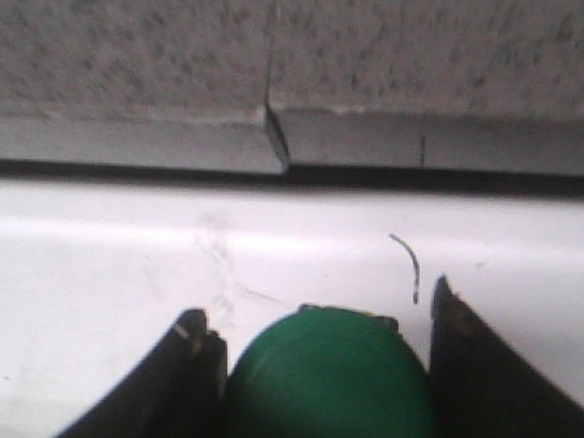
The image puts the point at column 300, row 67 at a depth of 0.165 m.
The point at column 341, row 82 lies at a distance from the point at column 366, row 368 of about 0.085 m.
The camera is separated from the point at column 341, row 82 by 0.163 m.
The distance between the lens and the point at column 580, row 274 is 0.234 m.
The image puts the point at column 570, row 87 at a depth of 0.155 m.
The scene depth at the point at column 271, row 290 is 0.247 m.
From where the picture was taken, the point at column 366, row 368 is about 0.101 m away.
